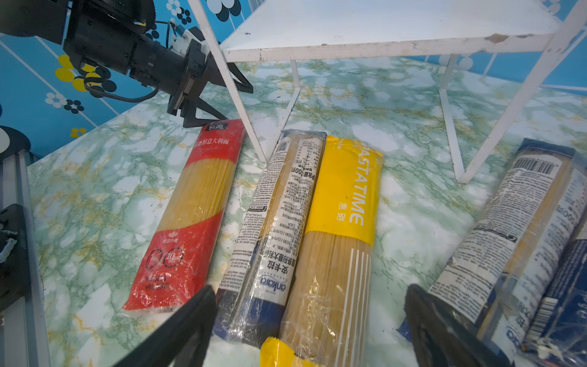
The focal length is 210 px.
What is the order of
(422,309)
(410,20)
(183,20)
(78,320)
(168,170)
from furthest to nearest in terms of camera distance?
(183,20) → (168,170) → (78,320) → (410,20) → (422,309)

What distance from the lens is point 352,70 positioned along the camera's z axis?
0.467m

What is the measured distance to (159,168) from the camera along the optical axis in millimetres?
373

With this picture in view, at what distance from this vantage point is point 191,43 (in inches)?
11.80

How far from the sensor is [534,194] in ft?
0.694

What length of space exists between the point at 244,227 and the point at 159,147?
0.297 m

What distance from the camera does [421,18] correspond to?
188 millimetres

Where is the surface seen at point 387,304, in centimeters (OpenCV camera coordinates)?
(7.6, 11.7, 20.3)

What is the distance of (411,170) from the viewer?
29.0 cm

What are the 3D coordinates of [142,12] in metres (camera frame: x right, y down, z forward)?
(-0.208, -0.192, 0.253)

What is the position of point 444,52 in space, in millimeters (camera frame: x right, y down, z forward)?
(108, -95, 165)

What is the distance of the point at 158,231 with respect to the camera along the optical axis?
0.837ft

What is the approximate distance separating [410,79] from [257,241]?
40.9cm

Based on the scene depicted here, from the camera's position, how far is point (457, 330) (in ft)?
0.208

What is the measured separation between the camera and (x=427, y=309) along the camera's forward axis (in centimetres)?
7.5

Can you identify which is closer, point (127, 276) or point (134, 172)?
point (127, 276)

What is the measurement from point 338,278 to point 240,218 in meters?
0.163

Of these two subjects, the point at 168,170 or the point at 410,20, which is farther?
the point at 168,170

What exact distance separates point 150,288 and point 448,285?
0.295 metres

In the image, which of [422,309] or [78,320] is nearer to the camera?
[422,309]

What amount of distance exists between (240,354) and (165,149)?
0.366 meters

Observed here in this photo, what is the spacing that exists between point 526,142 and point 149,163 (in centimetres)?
59.5

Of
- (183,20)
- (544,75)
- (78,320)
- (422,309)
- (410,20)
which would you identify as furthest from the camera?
(183,20)
